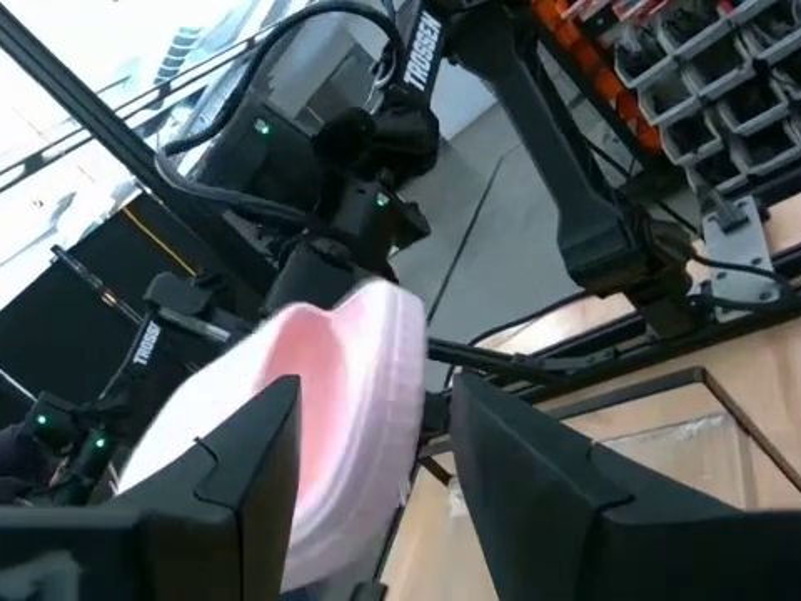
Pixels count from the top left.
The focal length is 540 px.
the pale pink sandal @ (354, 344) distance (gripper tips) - 58 millimetres
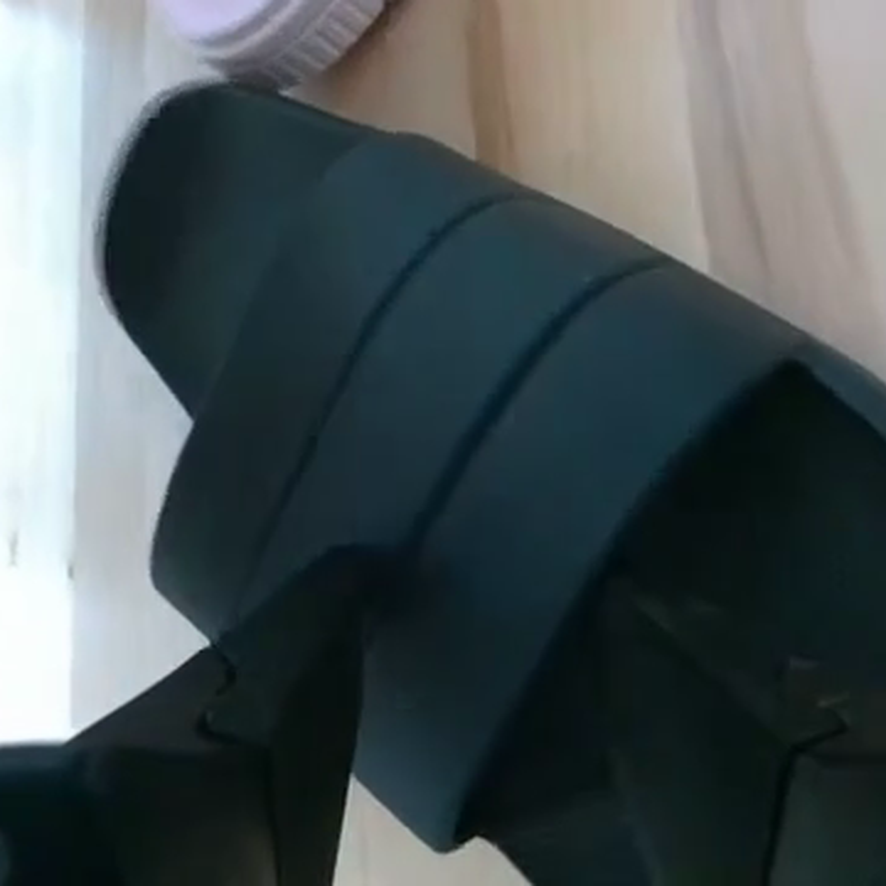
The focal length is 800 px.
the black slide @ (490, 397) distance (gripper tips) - 27 millimetres
